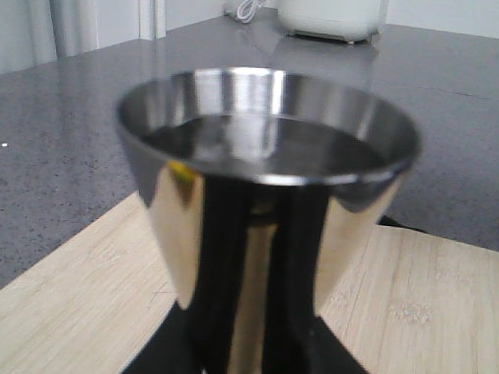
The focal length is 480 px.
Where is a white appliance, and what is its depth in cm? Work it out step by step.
Pixel: (340, 4)
Opposite edges: (278, 5), (387, 5)
Apparent size = 387 − 278 = 109 px
Actual size ≈ 20.7 cm
Depth = focal length × actual size / apparent size = 480 × 20.7 / 109 = 91.2 cm
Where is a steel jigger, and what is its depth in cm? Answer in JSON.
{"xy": [301, 151], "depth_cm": 10.2}
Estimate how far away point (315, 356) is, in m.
0.081
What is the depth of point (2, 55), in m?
0.621
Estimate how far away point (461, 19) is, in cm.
113.9
